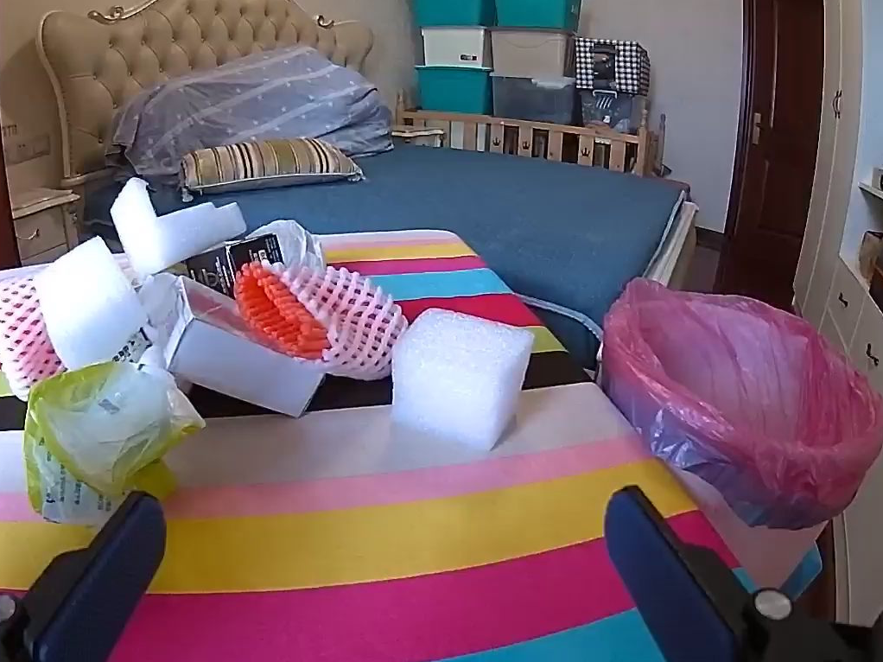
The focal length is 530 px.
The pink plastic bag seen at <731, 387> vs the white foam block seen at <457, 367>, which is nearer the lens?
the white foam block
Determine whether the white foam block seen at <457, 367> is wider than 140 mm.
no
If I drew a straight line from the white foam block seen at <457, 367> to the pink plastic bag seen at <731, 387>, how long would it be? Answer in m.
~0.318 m
